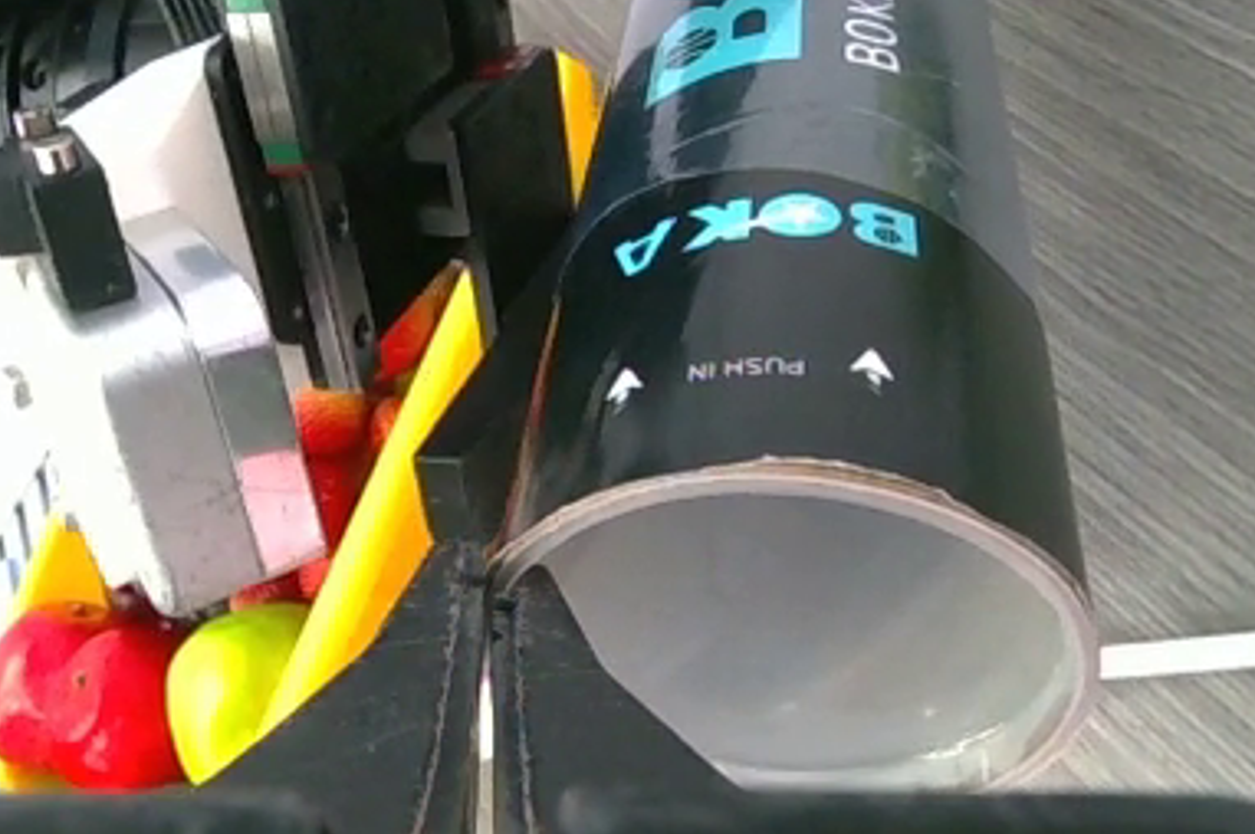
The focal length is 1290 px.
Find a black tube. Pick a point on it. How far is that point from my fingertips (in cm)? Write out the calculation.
Where the fingertips would meet: pixel (486, 581), depth ≈ 14.9 cm
Black tube: pixel (737, 543), depth ≈ 15.6 cm
Forward = object depth - fingertip depth = 15.6 - 14.9 = 0.7 cm
Right of the fingertips ≈ 3.0 cm
Down from the fingertips ≈ -0.4 cm
Straight-line distance = √(forward² + right² + down²) = √(0.7² + 3.0² + (-0.4)²) = 3.1 cm
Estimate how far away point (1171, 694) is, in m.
0.276
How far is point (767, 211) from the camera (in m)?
0.148
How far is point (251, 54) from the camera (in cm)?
18.3
